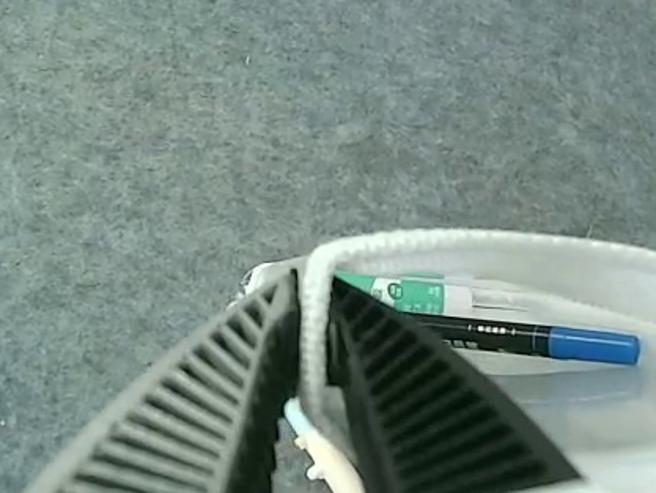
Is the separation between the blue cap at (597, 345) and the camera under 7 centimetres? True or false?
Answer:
false
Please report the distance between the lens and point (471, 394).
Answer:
9.9 centimetres
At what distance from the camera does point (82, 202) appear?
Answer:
33.4 centimetres
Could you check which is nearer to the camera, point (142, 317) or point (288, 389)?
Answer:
point (288, 389)
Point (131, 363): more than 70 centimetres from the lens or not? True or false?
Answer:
false
